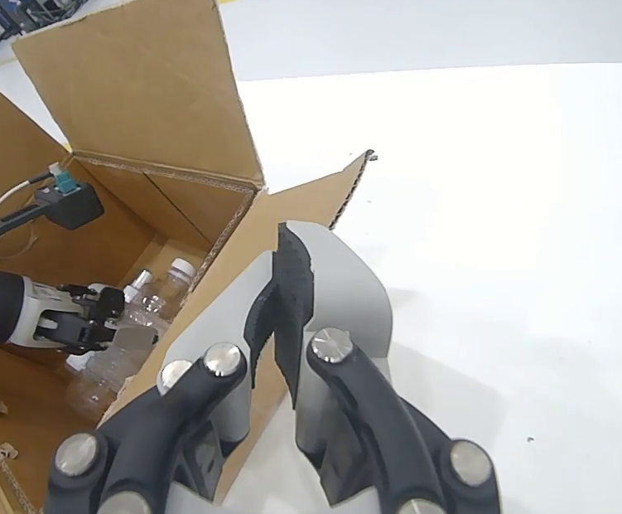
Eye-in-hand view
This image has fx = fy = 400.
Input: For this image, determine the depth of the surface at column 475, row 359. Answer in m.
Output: 0.310 metres
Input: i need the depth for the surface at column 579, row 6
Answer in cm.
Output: 137.1 centimetres
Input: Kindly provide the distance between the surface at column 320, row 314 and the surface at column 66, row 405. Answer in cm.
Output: 37.2 centimetres
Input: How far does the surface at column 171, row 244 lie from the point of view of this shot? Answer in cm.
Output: 51.2 centimetres
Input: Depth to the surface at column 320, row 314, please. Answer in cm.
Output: 9.7 centimetres
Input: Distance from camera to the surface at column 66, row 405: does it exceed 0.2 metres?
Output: yes
